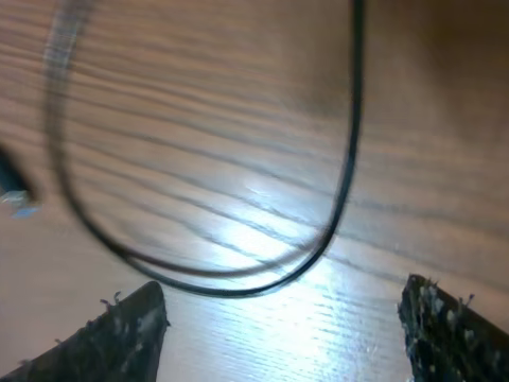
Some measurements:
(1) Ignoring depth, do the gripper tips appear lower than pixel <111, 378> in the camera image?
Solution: Nope
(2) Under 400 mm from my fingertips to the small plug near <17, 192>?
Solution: Yep
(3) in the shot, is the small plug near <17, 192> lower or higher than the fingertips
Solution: Higher
